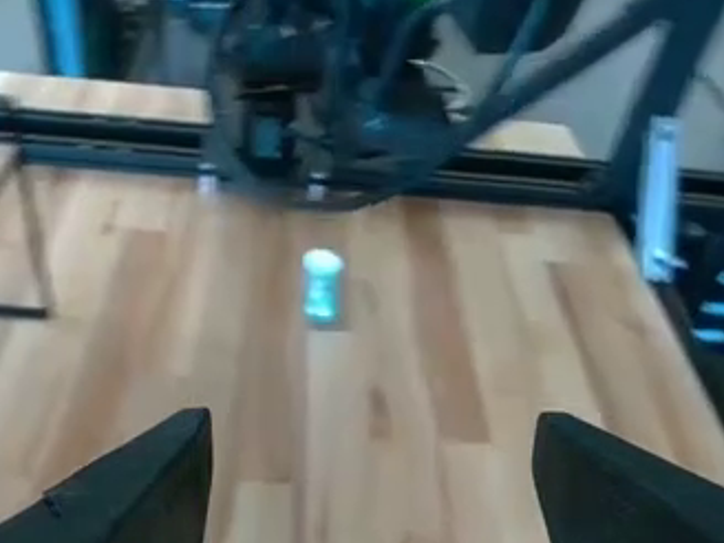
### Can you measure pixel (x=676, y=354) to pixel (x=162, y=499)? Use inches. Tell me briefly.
I'd say 23.8 inches.

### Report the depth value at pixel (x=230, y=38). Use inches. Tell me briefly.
It's 24.9 inches away.

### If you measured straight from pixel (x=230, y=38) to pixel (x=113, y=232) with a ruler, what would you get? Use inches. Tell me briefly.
The distance is about 7.8 inches.

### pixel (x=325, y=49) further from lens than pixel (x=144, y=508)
yes

